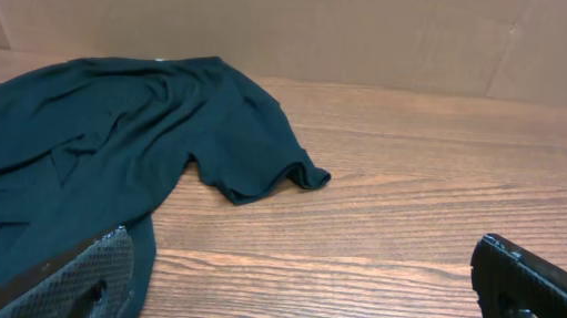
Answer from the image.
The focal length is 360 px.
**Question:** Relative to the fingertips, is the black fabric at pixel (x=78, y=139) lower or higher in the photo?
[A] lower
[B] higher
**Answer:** B

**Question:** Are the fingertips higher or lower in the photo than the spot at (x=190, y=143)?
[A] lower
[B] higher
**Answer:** A

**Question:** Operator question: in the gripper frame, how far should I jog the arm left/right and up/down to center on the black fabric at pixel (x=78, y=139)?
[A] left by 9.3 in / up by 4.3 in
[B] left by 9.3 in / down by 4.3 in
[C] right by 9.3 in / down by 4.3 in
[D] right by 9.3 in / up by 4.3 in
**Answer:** B

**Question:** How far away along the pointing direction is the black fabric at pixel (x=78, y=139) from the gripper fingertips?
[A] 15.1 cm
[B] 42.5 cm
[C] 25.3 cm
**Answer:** C

